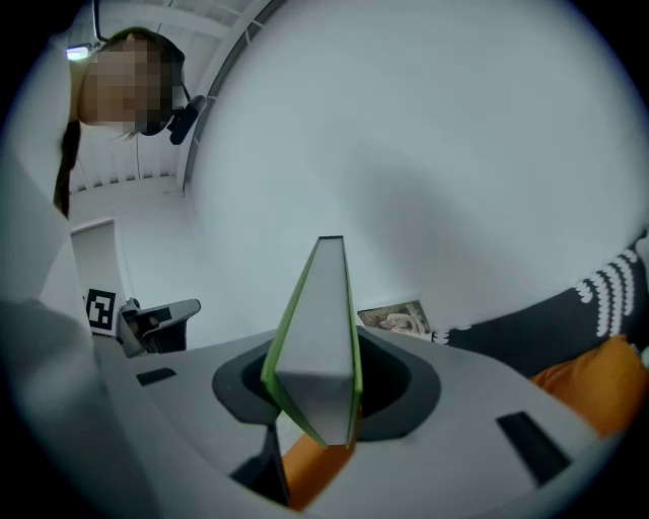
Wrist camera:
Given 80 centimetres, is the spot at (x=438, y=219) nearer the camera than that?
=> Yes
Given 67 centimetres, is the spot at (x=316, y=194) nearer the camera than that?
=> Yes
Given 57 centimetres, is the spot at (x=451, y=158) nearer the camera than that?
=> Yes
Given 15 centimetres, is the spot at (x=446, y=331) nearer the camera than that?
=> No
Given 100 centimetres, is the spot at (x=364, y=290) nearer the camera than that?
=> Yes
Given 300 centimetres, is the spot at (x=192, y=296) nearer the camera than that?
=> Yes
